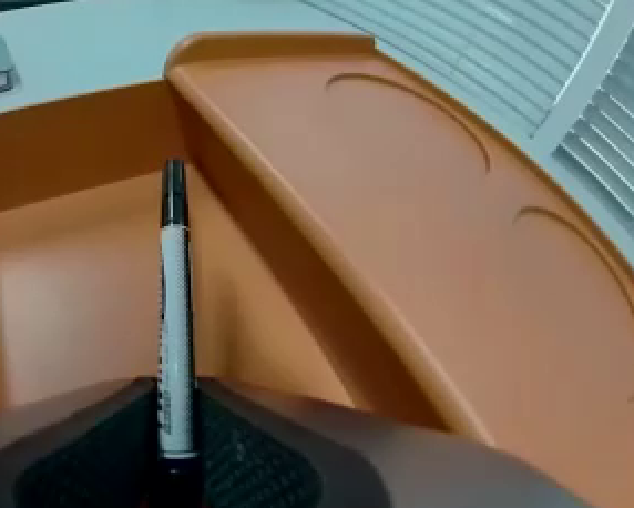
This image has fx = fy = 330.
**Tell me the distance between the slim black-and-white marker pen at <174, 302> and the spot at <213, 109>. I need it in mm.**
Straight line: 74 millimetres.

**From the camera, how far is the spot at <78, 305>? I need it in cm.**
It's about 11.3 centimetres away.

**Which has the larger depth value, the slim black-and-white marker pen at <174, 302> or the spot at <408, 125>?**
The spot at <408, 125> is deeper.

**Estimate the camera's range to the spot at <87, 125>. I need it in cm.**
I'd say 11.6 centimetres.

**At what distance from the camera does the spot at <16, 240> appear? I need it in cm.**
Roughly 11.2 centimetres from the viewpoint.

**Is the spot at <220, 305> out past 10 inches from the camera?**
nope

